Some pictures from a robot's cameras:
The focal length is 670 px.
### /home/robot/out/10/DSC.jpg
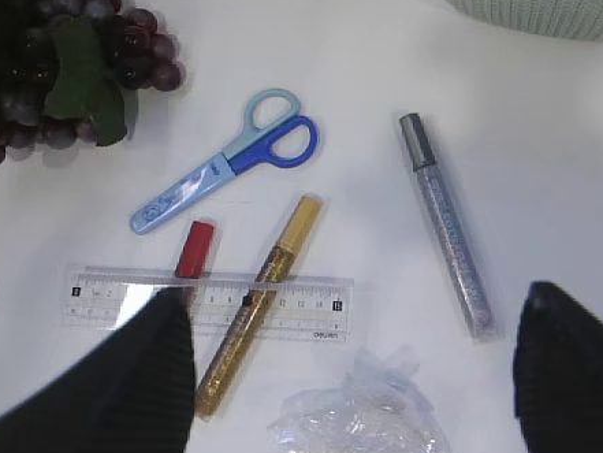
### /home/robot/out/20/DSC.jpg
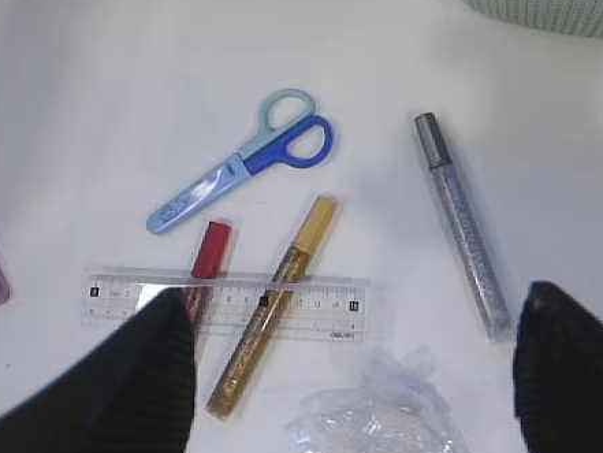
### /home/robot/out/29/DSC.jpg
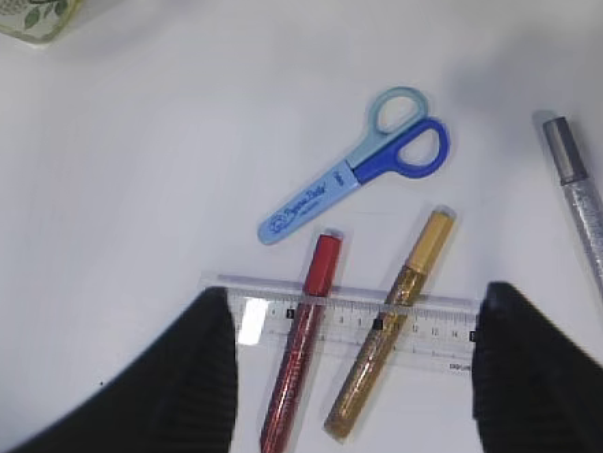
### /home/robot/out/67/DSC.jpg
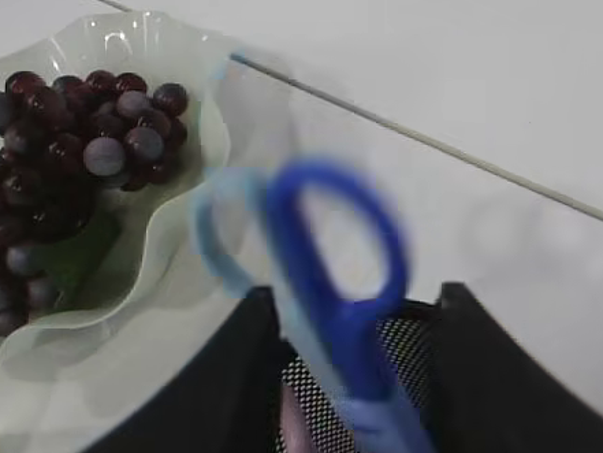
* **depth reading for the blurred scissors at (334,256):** 0.316 m.
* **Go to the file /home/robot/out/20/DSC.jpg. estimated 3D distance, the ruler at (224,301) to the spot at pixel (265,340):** 0.032 m.
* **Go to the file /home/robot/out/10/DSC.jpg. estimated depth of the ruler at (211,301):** 0.383 m.
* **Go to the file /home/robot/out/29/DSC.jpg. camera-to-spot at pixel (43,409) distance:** 0.458 m.
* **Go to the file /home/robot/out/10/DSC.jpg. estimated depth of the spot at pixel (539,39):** 0.374 m.
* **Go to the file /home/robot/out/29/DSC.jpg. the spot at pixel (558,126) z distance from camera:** 0.319 m.
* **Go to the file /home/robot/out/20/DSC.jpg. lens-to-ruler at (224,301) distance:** 0.385 m.
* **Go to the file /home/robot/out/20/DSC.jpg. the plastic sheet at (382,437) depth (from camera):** 0.359 m.
